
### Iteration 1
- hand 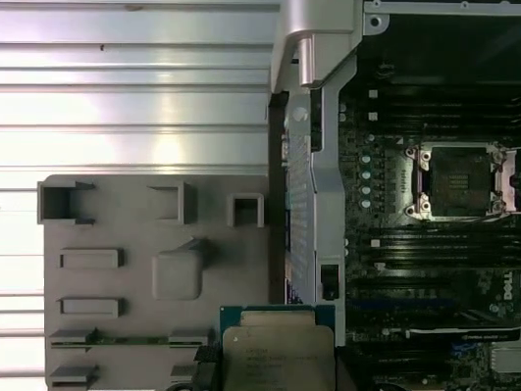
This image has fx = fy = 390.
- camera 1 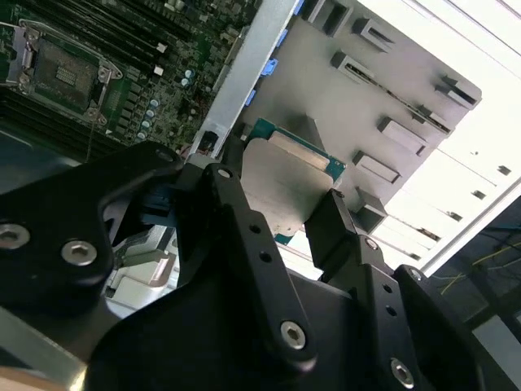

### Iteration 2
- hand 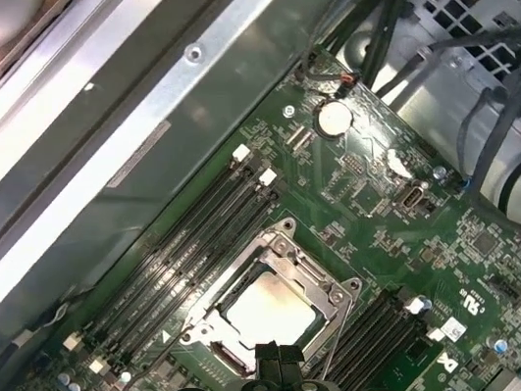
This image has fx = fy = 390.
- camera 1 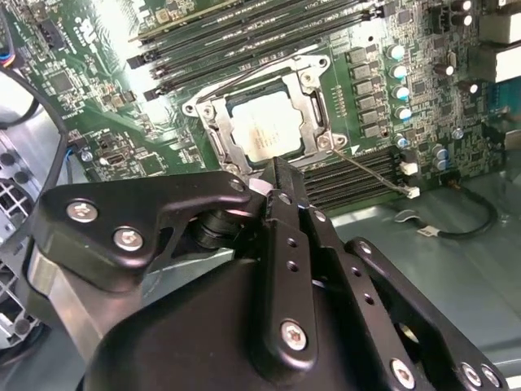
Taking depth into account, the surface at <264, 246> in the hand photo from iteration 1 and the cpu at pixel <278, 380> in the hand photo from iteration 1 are twenty-three centimetres apart.
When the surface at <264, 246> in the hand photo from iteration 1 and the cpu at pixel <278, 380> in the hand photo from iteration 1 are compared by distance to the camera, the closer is the cpu at pixel <278, 380> in the hand photo from iteration 1.
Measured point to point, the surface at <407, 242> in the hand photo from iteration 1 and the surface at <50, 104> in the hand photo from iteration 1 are thirty-seven centimetres apart.
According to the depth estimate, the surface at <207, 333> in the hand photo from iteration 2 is twenty-four centimetres from the camera.
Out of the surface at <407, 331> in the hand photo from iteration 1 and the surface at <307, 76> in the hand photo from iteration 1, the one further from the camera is the surface at <407, 331> in the hand photo from iteration 1.
